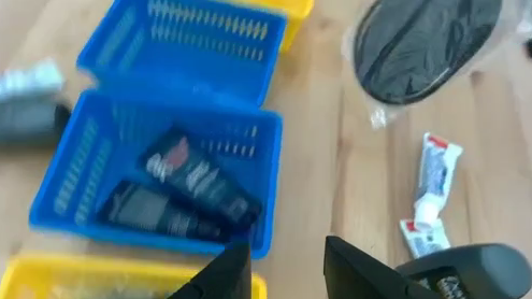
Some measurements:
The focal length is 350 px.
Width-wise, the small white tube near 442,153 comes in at 2.6 cm.
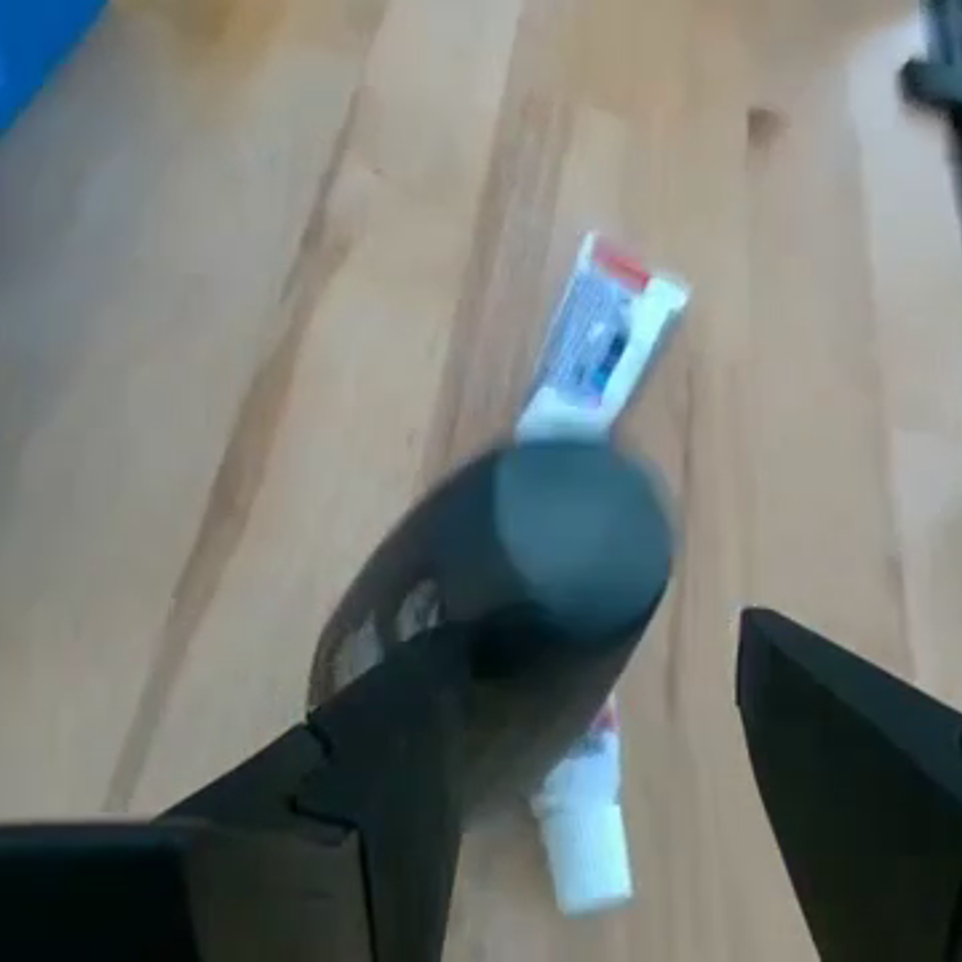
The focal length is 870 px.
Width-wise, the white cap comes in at 1.5 cm.
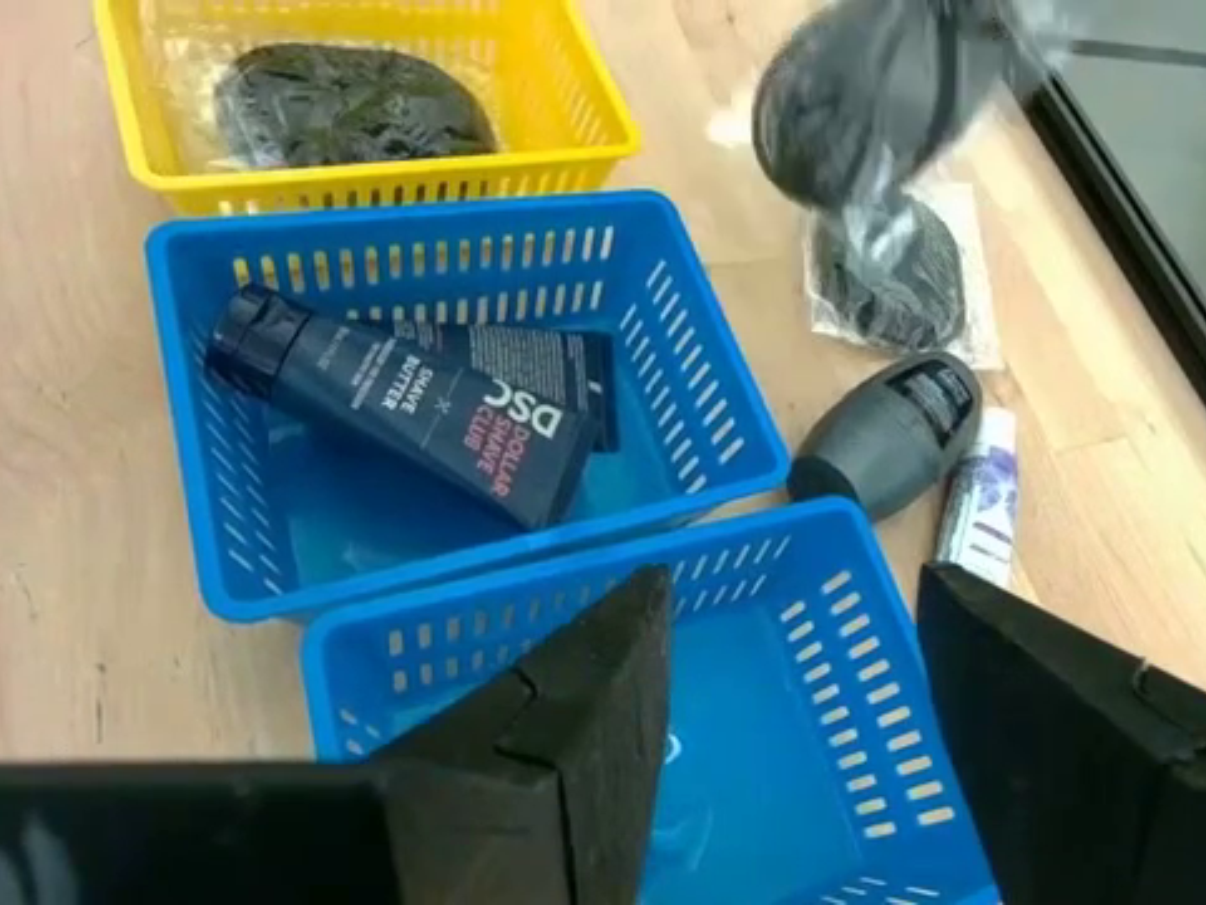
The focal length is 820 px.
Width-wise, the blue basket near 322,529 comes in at 15.0 cm.
